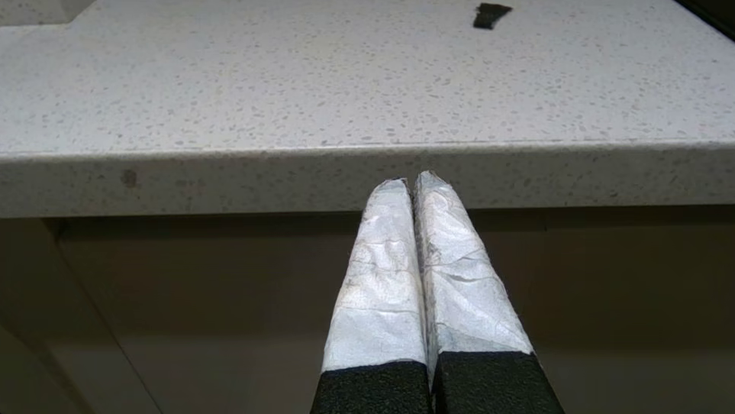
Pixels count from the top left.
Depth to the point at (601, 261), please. Maybe 30.6 cm.
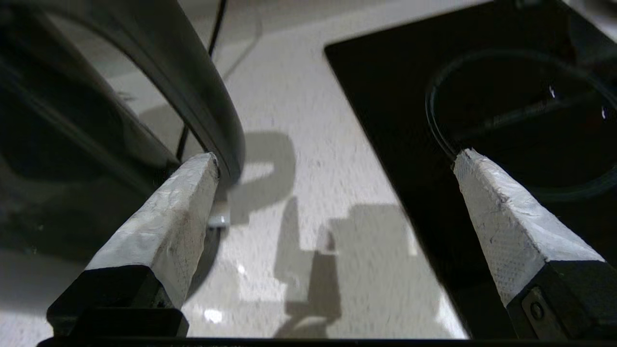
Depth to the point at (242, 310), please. Maybe 25.4 cm.
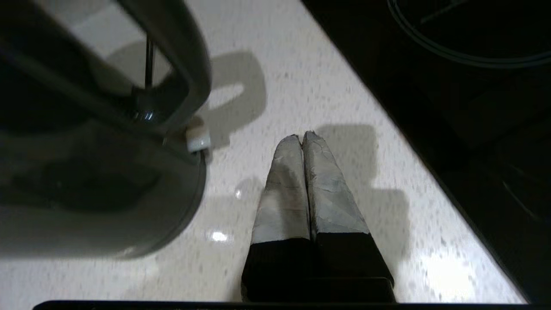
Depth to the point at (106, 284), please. Maybe 24.3 cm.
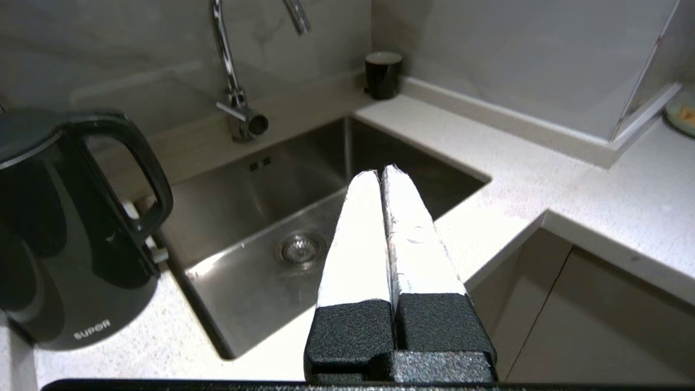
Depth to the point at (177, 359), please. Maybe 37.5 cm.
